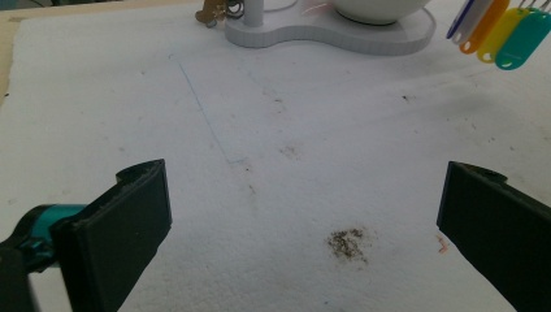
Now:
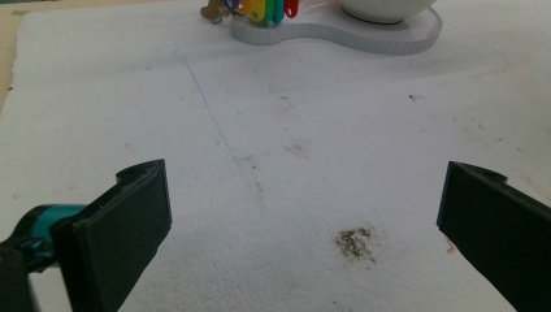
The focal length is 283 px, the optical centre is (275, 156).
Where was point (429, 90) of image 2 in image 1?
[423, 90]
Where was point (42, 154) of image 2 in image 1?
[37, 159]
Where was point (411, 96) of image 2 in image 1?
[404, 97]
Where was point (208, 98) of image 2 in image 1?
[202, 101]
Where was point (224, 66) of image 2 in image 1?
[218, 70]
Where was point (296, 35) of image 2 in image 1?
[291, 38]
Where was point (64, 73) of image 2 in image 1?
[60, 79]
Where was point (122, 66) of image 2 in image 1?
[118, 71]
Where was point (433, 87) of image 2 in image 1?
[427, 88]
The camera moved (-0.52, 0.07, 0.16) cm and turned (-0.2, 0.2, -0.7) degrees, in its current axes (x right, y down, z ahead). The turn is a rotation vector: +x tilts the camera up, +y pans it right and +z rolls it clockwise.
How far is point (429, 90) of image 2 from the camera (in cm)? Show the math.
Match in image 1: (423, 90)
Lens distortion: small
Corrected for the turn = (423, 90) rotated by (0.2, -0.2, 0.7) degrees = (423, 91)
Shift in x = 423 − 429 = -6 px, too small to triangulate
Depth ≈ 26.0 cm
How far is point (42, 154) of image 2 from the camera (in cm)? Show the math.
Match in image 1: (37, 159)
Lens distortion: small
Corrected for the turn = (37, 159) rotated by (0.2, -0.2, 0.7) degrees = (35, 155)
Shift in x = 35 − 42 = -7 px, too small to triangulate
Depth ≈ 17.7 cm
